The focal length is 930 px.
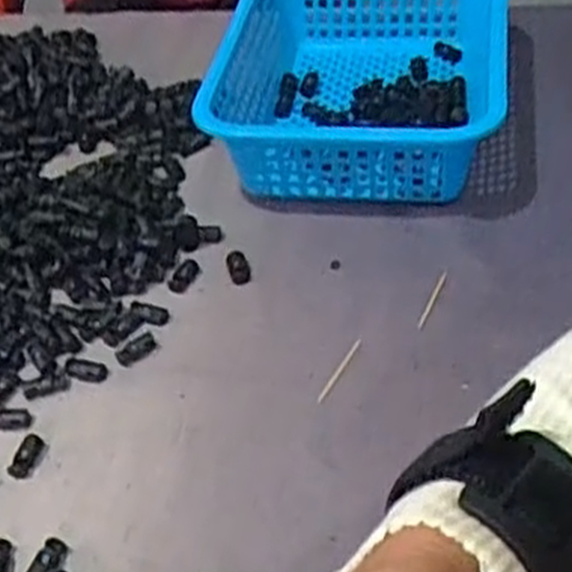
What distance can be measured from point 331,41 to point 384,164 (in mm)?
259

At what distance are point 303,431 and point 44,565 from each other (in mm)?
166

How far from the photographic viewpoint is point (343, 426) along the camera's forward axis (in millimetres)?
555

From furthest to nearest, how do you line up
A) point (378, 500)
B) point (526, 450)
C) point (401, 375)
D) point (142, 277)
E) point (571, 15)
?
point (571, 15), point (142, 277), point (401, 375), point (378, 500), point (526, 450)

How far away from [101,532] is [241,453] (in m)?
0.09

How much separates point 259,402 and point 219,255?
14.9 cm

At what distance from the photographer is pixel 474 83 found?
2.888ft

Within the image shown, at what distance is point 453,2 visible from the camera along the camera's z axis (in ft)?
2.77

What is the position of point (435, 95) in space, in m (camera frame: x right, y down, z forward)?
(0.128, -0.161, 0.818)

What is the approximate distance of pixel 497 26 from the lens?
85.0 centimetres

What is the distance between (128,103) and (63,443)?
1.186ft

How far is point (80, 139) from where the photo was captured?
0.81 meters

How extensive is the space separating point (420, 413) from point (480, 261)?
147 millimetres

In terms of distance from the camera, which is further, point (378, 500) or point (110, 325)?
point (110, 325)

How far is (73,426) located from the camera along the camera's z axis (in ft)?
1.88

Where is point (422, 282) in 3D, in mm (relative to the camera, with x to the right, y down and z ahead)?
(95, -2, 651)

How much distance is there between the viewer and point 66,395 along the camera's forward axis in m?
0.59

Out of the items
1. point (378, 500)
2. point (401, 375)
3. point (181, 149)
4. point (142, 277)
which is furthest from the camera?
point (181, 149)

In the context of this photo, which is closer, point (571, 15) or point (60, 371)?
point (60, 371)

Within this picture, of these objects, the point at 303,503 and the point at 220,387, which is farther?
the point at 220,387

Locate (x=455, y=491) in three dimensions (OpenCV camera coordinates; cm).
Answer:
(4.6, 5.6, 24.8)

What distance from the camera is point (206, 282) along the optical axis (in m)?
0.66

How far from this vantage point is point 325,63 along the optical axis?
0.87 metres
